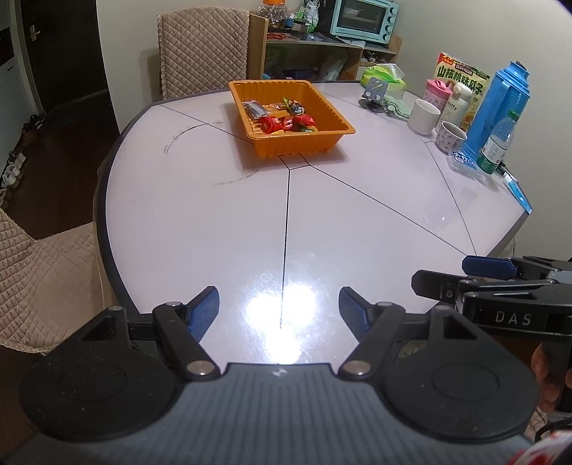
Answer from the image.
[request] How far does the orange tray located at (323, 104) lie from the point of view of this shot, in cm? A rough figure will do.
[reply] 57 cm
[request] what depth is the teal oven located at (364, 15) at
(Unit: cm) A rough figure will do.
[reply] 111 cm
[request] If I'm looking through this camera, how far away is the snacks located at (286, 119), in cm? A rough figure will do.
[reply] 57 cm
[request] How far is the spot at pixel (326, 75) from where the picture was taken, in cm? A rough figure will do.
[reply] 141 cm
